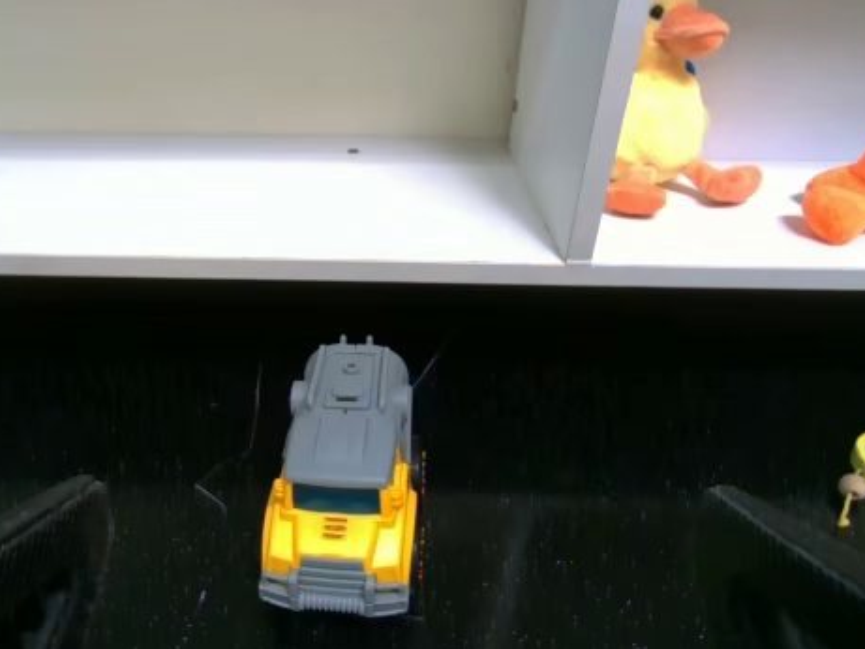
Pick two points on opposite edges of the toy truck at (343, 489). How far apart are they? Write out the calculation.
True span ≈ 11.0 cm
Endpoints: (333, 610), (355, 346)
Span in the image = sqrt((355 - 333)^2 + (610 - 346)^2) = 265 px
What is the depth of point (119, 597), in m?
0.251
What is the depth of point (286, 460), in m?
0.230
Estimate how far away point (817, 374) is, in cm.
38.4
